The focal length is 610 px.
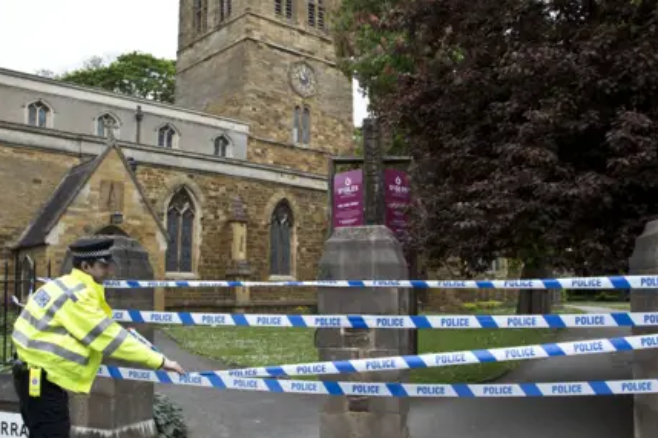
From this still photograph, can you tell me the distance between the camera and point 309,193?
28.1 metres

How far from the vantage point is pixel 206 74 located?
37.2 m

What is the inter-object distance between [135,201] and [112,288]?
14916 mm

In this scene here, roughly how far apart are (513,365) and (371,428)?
7.81 metres

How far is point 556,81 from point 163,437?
5.39 metres

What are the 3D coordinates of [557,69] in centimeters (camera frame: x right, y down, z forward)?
(228, -148, 626)

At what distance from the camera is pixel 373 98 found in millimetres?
15773

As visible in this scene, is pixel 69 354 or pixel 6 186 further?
pixel 6 186

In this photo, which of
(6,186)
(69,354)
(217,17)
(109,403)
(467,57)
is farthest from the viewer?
(217,17)

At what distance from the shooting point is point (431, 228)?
24.2ft

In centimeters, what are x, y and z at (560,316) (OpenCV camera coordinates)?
(173, 73, 458)

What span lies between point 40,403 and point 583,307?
116ft

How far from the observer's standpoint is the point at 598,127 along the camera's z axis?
255 inches

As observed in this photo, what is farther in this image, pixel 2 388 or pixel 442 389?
pixel 2 388

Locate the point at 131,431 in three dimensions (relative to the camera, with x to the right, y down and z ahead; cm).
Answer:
(-176, 189, 529)

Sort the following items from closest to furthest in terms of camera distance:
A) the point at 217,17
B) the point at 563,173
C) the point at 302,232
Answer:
the point at 563,173
the point at 302,232
the point at 217,17

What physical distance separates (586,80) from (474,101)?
141cm

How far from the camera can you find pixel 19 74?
96.0 feet

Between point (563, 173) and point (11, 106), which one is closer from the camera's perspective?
point (563, 173)

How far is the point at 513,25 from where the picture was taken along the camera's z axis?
7.21m

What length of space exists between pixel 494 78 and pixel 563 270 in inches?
120

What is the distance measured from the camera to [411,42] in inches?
352

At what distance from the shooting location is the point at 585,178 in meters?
5.98
